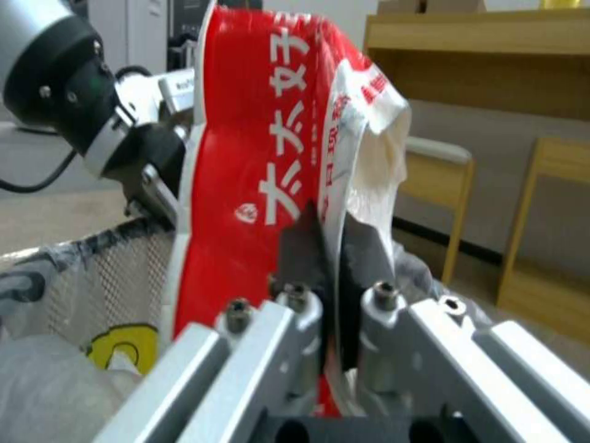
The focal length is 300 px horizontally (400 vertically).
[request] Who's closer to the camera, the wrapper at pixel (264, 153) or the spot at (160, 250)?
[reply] It looks like the wrapper at pixel (264, 153) is nearer.
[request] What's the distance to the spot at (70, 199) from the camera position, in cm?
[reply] Approximately 141.1 centimeters.
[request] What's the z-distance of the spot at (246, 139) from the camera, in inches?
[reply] Close to 5.9 inches.
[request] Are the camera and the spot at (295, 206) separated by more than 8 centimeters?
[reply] yes
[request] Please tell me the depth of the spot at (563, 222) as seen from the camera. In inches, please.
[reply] 53.9 inches, roughly.
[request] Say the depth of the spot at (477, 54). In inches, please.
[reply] About 46.8 inches.
